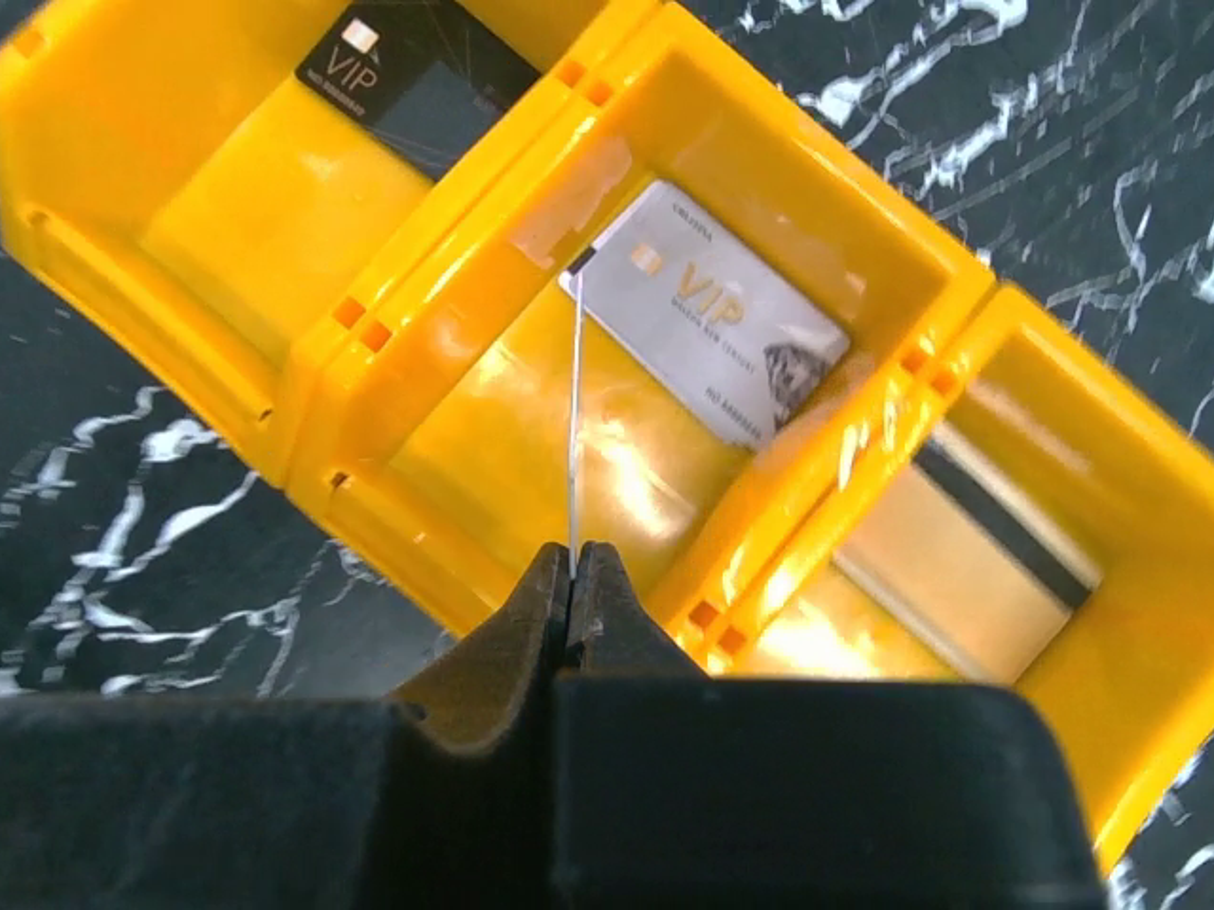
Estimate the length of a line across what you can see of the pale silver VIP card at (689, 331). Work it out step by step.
True span ≈ 5.7 cm
Opposite edges: (651, 374), (757, 258)
Apparent span = √((757 − 651)² + (374 − 258)²) = 157 px
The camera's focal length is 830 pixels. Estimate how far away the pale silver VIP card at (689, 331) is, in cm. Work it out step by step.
Depth = focal length × true span / apparent span = 830 × 5.7 / 157 = 30.1 cm
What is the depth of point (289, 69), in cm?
29.3
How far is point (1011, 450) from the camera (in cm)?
27.0
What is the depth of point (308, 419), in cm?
22.6
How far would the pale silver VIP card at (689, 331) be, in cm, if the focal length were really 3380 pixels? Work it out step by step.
Depth = focal length × true span / apparent span = 3380 × 5.7 / 157 = 122.7 cm
